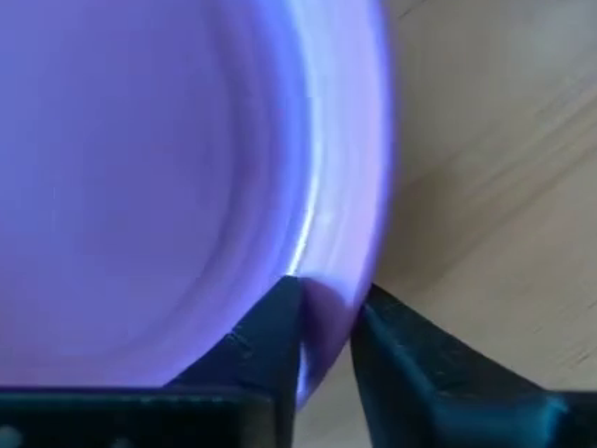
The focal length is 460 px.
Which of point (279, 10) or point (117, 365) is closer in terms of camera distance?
point (279, 10)

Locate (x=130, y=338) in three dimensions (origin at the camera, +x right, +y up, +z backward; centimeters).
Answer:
(-4.4, -3.0, -11.8)

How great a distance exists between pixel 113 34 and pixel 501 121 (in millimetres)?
90

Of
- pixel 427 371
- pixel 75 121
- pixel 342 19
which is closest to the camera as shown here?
pixel 427 371

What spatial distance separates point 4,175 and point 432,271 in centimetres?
11.0

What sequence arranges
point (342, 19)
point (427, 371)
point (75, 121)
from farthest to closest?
point (75, 121), point (342, 19), point (427, 371)

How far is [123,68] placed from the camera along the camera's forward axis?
0.10 m

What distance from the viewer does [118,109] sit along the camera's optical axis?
0.10 m

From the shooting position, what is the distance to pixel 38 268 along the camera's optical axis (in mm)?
116

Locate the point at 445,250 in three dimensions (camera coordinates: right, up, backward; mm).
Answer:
(36, -6, -114)

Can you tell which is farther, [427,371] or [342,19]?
[342,19]

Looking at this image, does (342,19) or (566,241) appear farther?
(566,241)

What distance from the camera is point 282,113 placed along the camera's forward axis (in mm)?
100

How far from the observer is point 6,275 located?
0.12 meters

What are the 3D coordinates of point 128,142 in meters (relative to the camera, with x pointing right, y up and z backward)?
(-0.040, 0.019, -0.107)

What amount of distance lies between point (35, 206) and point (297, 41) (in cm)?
7.6

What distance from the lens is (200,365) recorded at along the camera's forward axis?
0.06 metres

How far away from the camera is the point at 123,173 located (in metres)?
0.11

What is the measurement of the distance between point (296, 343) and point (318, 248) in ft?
0.09

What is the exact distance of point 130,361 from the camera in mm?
119

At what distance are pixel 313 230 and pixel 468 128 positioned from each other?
0.141 ft

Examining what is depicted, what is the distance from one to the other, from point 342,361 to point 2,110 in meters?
0.11

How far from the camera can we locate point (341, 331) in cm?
9.3
